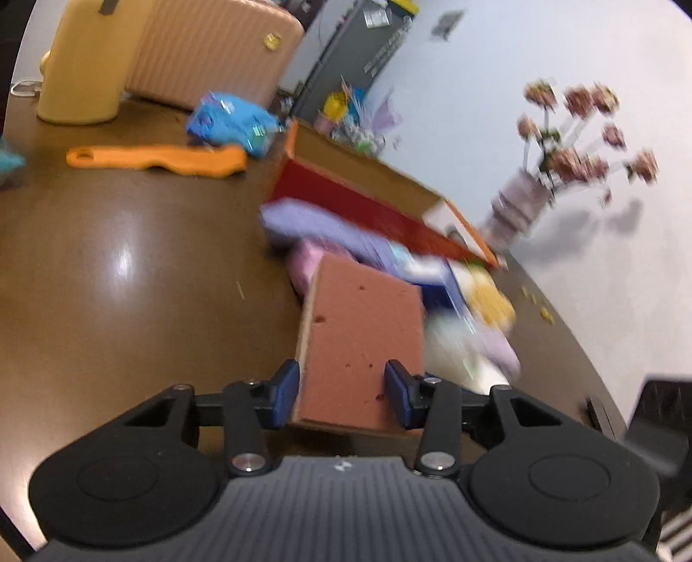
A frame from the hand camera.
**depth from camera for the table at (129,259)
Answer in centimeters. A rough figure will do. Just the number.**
21

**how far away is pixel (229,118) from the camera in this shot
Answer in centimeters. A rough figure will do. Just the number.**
41

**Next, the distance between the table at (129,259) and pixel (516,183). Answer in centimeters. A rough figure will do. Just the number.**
88

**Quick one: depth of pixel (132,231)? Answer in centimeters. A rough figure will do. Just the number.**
23

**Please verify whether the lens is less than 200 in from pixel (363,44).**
yes

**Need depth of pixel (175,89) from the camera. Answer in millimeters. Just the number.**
427

